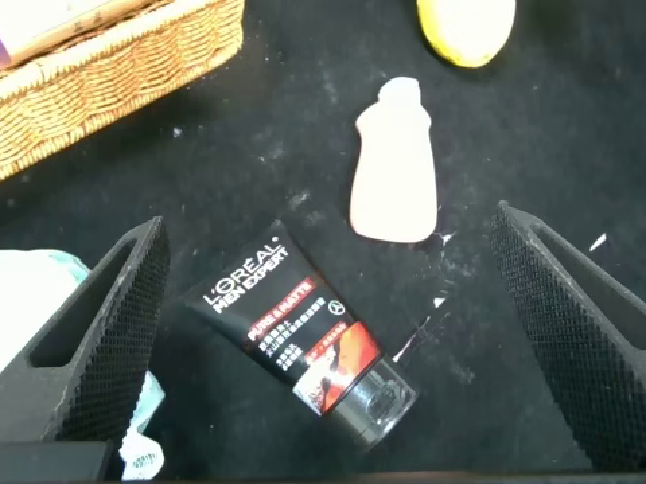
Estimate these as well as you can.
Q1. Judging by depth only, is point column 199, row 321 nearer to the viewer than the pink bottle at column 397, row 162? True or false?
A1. true

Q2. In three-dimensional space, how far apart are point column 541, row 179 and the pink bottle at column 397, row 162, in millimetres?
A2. roughly 138 millimetres

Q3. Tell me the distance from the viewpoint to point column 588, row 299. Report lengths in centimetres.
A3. roughly 8.8 centimetres

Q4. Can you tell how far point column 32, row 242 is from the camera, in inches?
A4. roughly 9.0 inches

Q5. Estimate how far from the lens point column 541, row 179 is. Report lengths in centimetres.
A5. roughly 34.4 centimetres

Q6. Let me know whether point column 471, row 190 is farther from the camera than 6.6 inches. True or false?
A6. true

